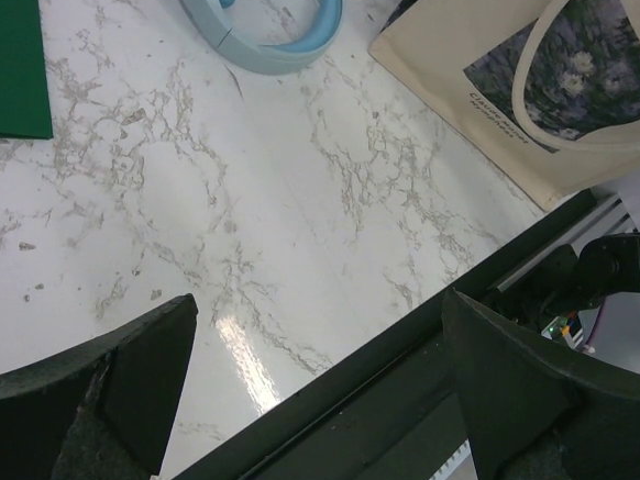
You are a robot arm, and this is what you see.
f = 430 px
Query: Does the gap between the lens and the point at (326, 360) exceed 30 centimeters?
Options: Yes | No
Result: Yes
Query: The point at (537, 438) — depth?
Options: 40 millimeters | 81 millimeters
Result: 81 millimeters
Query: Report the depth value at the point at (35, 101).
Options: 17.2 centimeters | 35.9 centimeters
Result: 35.9 centimeters
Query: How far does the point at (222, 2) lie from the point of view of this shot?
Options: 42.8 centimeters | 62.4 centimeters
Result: 42.8 centimeters
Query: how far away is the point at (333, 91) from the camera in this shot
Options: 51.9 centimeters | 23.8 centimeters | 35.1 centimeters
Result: 51.9 centimeters
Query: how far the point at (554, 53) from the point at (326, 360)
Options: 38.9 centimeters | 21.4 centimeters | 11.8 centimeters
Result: 38.9 centimeters
